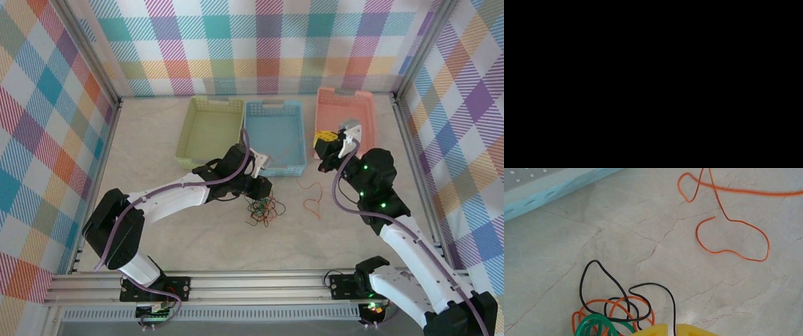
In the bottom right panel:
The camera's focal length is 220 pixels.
The knot located at (607, 325) lies roughly 9cm from the fingertips.
